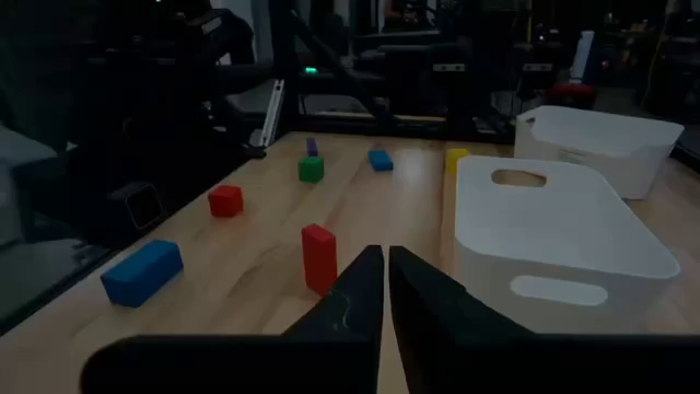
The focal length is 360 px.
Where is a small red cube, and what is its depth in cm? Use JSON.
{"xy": [224, 196], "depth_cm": 43.8}
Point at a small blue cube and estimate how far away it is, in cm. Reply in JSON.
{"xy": [139, 275], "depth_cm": 30.4}
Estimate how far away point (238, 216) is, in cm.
44.8
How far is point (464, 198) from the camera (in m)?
0.418
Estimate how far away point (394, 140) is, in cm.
71.8
